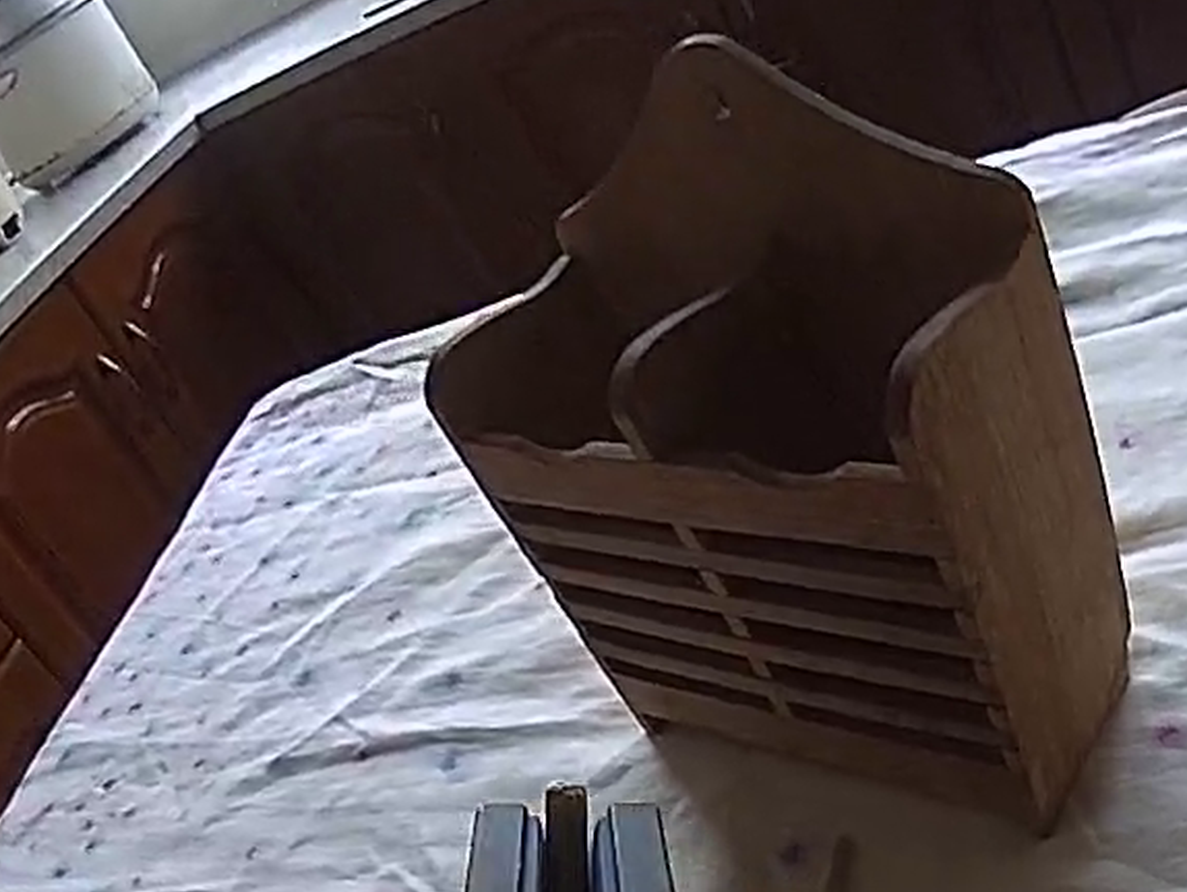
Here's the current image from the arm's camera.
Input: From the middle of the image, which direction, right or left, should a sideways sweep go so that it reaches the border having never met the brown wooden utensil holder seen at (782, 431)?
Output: left
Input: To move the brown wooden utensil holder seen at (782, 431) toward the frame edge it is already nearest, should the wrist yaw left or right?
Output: left
